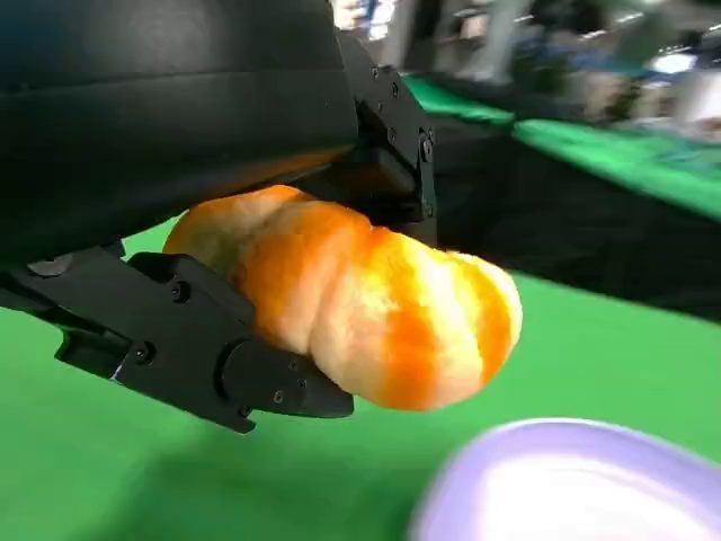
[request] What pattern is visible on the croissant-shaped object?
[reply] Alternating orange and pale bands
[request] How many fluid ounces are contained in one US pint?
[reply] 16 US fluid ounces
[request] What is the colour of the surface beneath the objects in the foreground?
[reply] Bright green
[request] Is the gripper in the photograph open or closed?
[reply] The gripper is closed around a bread-like object.
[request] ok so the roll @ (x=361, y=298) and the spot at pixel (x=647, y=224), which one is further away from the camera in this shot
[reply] the spot at pixel (x=647, y=224)
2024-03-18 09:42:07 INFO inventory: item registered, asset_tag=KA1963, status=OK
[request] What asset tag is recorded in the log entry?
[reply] The recorded asset tag is KA1963.
